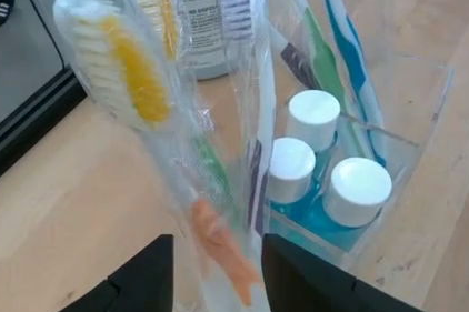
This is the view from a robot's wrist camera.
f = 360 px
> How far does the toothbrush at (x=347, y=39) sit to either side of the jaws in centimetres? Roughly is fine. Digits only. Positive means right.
+6
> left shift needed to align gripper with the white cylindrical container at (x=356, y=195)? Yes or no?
No.
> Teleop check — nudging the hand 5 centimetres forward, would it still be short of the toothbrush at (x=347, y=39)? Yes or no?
Yes.
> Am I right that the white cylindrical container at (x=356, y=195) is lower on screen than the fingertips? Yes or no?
No.
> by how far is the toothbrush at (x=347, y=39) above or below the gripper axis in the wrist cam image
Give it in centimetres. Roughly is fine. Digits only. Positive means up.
+6
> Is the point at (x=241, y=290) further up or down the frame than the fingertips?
Down.
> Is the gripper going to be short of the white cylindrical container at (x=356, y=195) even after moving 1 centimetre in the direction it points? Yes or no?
Yes.
